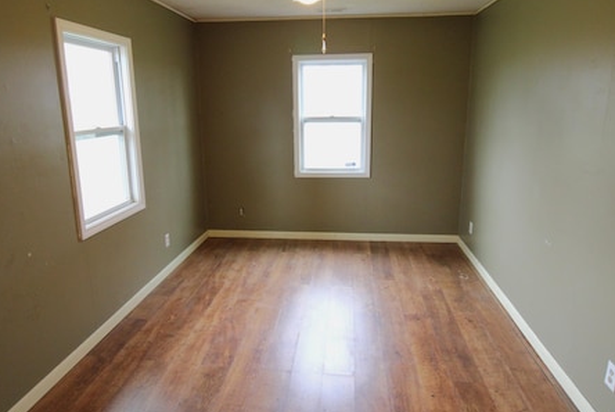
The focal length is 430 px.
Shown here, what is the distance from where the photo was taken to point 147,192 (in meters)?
3.71

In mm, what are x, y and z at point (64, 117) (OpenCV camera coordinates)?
(-1451, -529, 2562)

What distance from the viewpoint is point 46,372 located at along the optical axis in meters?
2.45

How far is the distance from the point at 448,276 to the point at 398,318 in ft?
3.36

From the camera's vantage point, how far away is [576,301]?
7.95 feet

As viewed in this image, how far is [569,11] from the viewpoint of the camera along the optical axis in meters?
2.50

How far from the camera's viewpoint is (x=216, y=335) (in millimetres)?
3076

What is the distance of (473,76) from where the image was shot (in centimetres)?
452

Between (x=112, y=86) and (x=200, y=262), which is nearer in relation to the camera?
(x=112, y=86)

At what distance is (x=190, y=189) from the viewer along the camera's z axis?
474 centimetres

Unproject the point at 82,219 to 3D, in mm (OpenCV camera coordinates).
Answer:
(-1434, 88, 2737)

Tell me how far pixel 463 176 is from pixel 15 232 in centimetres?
418

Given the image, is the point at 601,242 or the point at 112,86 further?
the point at 112,86

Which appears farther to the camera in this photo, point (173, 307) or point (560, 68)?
point (173, 307)

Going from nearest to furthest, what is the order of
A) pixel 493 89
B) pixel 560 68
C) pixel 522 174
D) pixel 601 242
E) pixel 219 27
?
pixel 601 242 → pixel 560 68 → pixel 522 174 → pixel 493 89 → pixel 219 27

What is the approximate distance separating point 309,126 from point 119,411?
137 inches

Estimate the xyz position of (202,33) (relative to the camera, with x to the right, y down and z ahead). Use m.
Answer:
(-1.16, -1.90, 4.79)

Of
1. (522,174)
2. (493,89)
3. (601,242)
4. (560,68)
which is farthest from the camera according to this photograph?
(493,89)

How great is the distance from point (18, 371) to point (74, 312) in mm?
509

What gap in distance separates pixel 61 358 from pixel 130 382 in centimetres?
46

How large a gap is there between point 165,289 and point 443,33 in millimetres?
3765

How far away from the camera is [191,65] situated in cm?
473

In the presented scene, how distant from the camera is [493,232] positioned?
3832 millimetres
